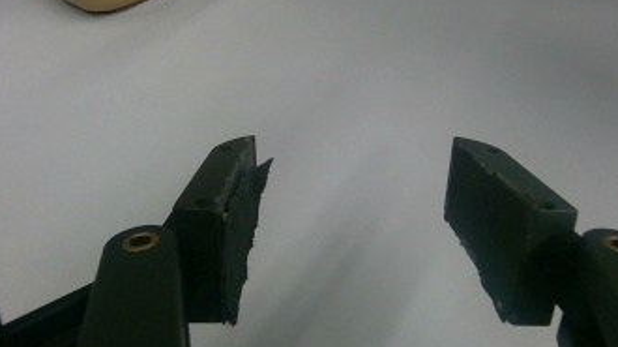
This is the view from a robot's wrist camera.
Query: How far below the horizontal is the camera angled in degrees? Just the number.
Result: 60
